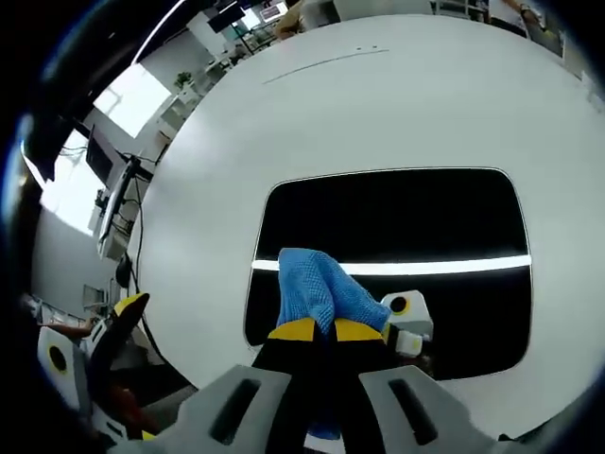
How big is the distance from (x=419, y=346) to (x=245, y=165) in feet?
0.865

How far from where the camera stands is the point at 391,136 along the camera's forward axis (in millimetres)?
169

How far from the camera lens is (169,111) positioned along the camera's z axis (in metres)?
2.799

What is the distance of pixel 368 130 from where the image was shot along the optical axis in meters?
0.183

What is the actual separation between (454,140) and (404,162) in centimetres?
6.3

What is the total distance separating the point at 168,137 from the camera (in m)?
3.182

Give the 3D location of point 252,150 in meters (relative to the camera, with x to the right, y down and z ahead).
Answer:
(-0.083, -0.108, 0.246)

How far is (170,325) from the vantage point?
0.664 feet

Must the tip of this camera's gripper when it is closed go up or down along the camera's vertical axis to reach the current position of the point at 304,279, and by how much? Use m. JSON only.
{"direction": "up", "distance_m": 0.026}

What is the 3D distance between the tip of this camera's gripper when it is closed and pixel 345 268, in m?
0.033

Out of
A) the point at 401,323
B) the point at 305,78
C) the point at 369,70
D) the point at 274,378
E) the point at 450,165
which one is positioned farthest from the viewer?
the point at 305,78

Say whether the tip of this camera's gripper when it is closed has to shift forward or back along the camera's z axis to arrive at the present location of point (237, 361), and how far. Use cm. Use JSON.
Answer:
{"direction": "forward", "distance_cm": 2.0}

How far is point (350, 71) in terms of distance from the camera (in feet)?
0.808

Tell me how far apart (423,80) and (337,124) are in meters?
0.149

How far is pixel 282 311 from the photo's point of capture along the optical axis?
0.116m

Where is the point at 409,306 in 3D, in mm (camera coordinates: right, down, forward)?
(60, 48, 108)

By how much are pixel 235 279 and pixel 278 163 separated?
13.4 centimetres

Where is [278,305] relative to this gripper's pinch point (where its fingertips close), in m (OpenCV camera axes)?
(-0.040, 0.005, 0.022)

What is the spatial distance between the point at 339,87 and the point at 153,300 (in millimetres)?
451

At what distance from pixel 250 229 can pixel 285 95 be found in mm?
247

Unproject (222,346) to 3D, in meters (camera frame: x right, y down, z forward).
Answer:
(-0.092, 0.117, 0.160)

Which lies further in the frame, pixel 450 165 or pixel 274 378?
pixel 450 165

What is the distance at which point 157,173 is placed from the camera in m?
0.471

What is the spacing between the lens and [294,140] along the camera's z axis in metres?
0.220

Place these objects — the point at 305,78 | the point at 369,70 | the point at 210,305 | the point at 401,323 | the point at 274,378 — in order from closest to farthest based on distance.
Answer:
the point at 274,378 → the point at 401,323 → the point at 210,305 → the point at 369,70 → the point at 305,78

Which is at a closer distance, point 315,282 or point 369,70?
point 315,282
